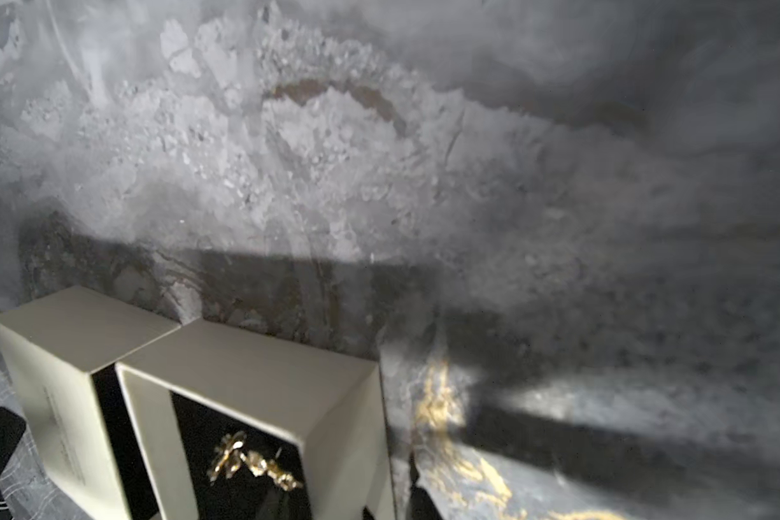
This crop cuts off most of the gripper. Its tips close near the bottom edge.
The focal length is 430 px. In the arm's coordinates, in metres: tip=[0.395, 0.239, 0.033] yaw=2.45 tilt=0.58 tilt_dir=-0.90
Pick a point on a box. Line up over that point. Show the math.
Box: pixel (214, 378)
Going straight down, the gripper lands at: (406, 442)
Offset right in the image ~ -0.045 m
Offset up in the image ~ 0.016 m
Image right, in the arm's axes = (cos(yaw), sin(yaw)) = (cos(2.45), sin(2.45)) = (-0.770, 0.638)
Image up, in the arm's axes = (-sin(yaw), cos(yaw)) = (-0.638, -0.770)
Move = offset right * image right + offset up * image up = -0.045 * (-0.770, 0.638) + 0.016 * (-0.638, -0.770) = (0.024, -0.041) m
Target = tip + move = (0.395, 0.239) + (0.024, -0.041) = (0.419, 0.198) m
Distance to move = sqrt(0.024**2 + (-0.041)**2) = 0.048 m
Lined up before the move (within 0.02 m)? 0.048 >= 0.02, so no
